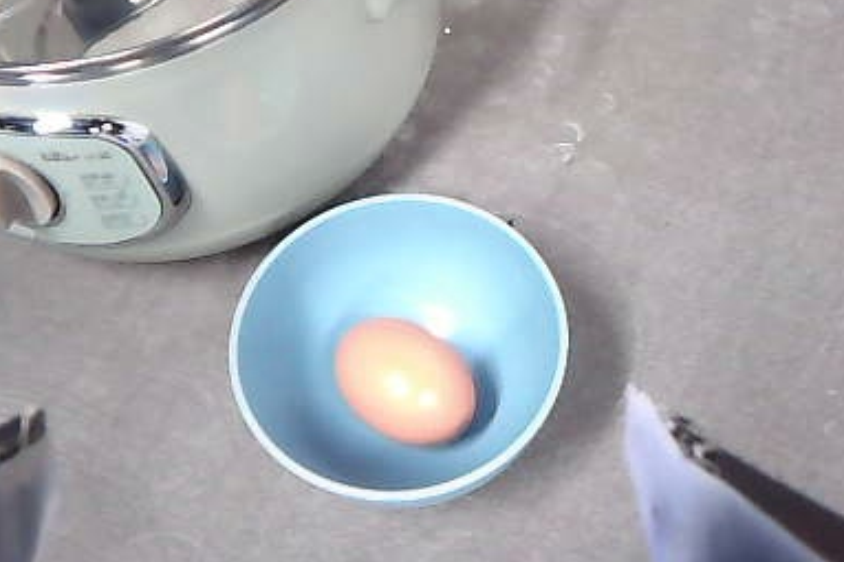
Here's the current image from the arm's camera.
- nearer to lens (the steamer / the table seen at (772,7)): The steamer
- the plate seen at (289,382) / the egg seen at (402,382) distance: 5 centimetres
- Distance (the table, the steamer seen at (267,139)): 27 centimetres
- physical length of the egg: 6 centimetres
